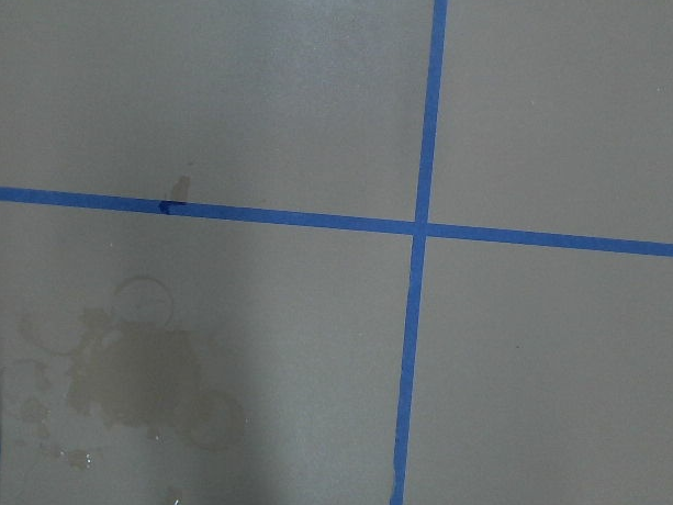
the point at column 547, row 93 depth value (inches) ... 15.2
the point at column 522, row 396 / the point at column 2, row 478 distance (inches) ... 15.5
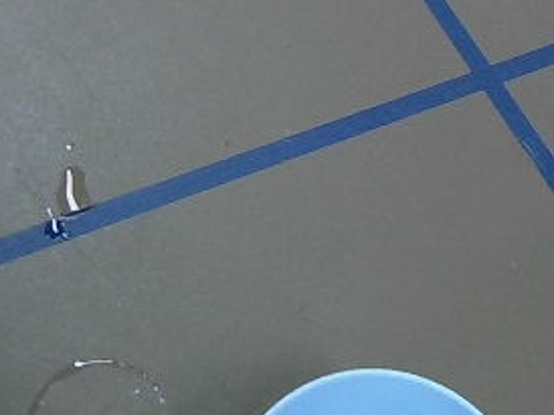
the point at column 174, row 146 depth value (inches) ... 14.7
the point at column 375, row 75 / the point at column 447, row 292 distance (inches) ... 4.1
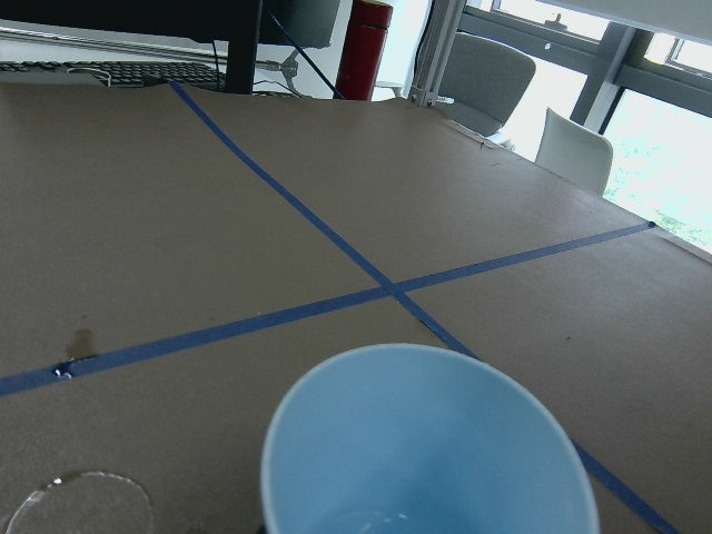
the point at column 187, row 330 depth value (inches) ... 10.1
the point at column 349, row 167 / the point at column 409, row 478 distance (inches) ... 14.6
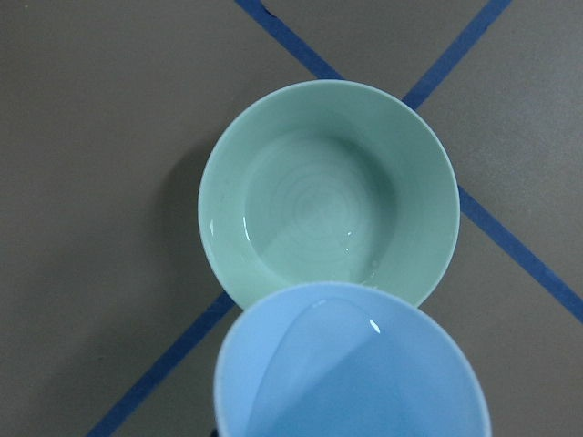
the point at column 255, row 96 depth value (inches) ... 9.3
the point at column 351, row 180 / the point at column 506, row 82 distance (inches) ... 4.2
